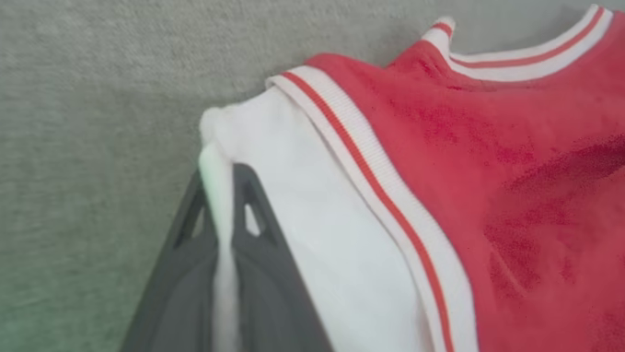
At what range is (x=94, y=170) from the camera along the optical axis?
0.118 metres

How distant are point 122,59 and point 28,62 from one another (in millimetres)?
28

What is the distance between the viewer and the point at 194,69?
0.143m

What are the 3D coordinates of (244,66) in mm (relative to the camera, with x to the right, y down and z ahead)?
(-23, -38, 154)

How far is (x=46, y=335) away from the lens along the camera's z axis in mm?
103

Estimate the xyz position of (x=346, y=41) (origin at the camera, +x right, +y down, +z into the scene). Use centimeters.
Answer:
(1.4, -5.5, 18.4)

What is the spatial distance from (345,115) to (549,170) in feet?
0.324

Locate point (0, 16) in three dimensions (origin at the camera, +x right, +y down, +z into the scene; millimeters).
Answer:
(-90, -46, 114)

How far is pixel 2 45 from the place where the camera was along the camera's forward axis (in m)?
0.113

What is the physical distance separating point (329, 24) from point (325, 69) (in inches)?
1.33

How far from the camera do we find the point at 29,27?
0.118m

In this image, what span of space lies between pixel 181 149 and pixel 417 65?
0.338ft

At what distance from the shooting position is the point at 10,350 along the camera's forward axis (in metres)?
0.099

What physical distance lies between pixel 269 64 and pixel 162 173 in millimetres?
58

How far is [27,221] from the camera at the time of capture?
106 mm

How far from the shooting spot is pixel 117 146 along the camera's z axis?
123 mm

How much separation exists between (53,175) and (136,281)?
3.6 centimetres

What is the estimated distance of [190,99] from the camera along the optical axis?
14.0cm
